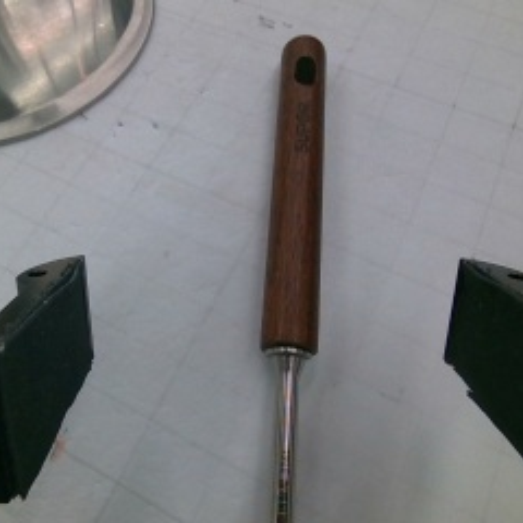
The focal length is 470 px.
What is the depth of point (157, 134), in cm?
18.7
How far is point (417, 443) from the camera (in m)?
0.137
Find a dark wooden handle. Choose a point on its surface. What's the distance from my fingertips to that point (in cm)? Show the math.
Where the fingertips would meet: at (262, 292), depth ≈ 11.4 cm
Dark wooden handle: at (295, 197), depth ≈ 15.7 cm
Forward = object depth − fingertip depth = 15.7 − 11.4 = 4.3 cm
Right of the fingertips ≈ 1.5 cm
Down from the fingertips ≈ -2.9 cm
Straight-line distance = √(forward² + right² + down²) = √(4.3² + 1.5² + (-2.9)²) = 5.4 cm
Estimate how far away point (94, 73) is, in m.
0.197
